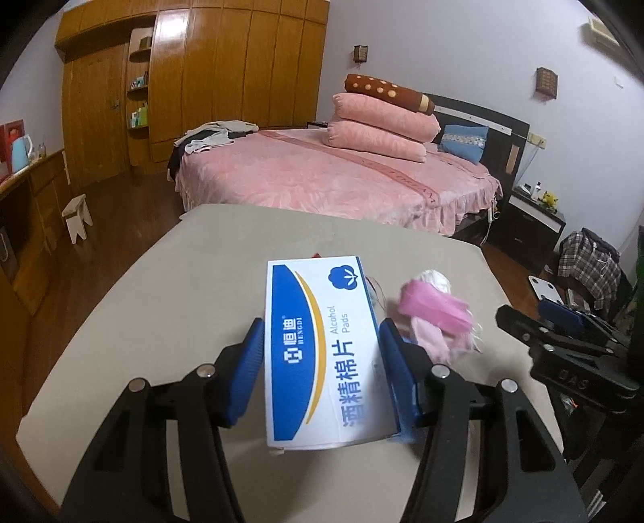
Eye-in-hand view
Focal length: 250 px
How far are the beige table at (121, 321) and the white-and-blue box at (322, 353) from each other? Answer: 26.3 centimeters
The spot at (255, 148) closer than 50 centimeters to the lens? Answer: No
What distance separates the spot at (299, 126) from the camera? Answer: 321.5 centimeters
